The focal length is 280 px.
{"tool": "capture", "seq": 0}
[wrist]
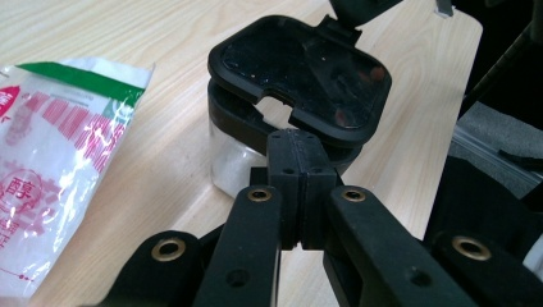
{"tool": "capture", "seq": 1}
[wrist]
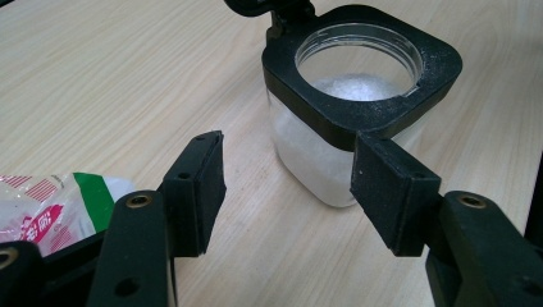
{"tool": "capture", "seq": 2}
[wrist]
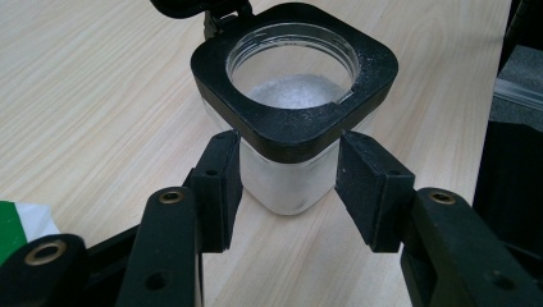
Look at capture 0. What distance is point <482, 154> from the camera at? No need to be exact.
1177 mm
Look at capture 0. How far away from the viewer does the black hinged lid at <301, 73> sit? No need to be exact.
125 mm
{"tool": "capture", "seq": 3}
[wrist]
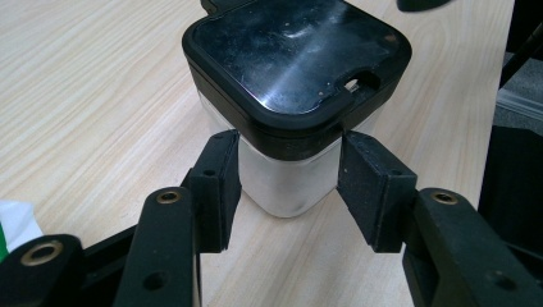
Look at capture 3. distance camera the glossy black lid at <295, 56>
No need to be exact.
110 mm
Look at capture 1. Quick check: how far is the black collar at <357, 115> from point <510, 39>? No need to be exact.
247 mm
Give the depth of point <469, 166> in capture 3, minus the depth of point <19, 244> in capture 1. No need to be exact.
122 mm
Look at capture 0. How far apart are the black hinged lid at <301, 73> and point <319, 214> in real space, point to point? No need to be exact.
71 mm
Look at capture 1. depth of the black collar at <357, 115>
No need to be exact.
110 mm
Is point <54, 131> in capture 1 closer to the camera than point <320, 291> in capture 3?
No
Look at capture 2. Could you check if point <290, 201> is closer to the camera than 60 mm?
No
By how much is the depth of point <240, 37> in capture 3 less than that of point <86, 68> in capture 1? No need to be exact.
163 mm
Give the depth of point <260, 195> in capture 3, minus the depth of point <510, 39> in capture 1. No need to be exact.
-111 mm
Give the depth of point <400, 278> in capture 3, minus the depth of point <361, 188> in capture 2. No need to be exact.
57 mm
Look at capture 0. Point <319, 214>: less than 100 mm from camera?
Yes
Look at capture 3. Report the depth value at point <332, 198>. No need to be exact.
167 mm
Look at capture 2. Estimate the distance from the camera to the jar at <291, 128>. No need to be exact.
102 mm
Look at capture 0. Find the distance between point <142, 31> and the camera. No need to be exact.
259 mm
